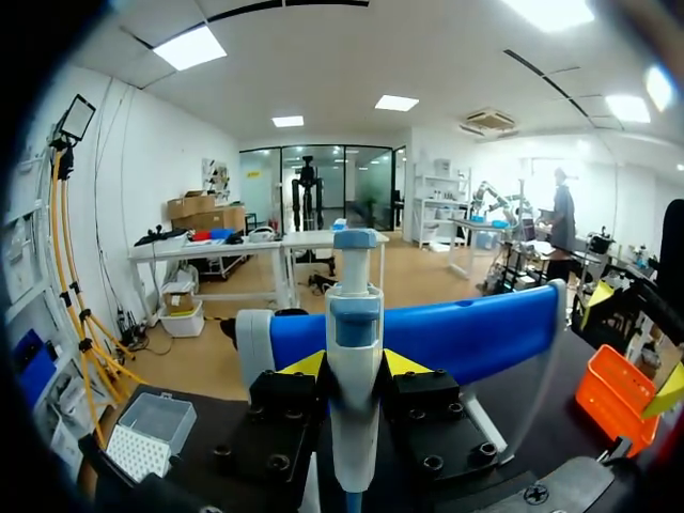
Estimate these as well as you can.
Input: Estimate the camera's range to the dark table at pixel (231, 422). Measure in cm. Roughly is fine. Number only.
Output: 27
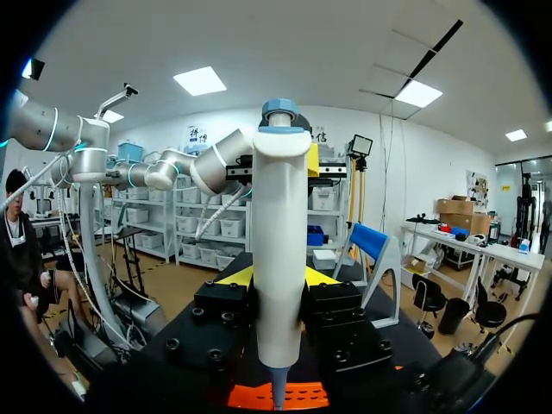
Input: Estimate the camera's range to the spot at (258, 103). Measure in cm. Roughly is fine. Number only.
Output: 267
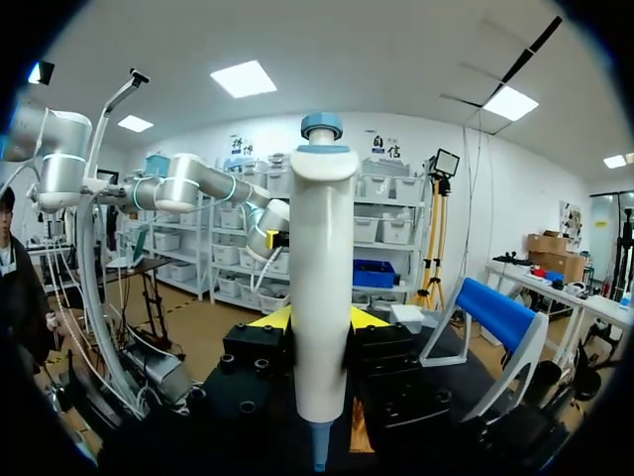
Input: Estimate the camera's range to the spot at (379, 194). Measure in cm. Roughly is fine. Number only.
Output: 196
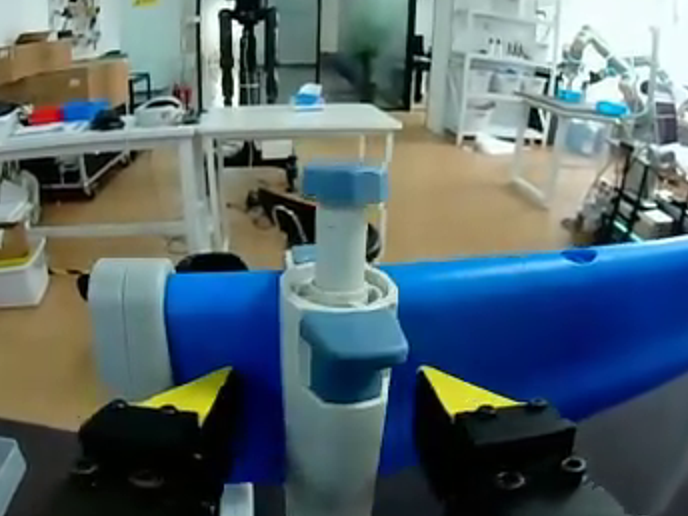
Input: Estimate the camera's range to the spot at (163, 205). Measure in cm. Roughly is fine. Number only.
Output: 264
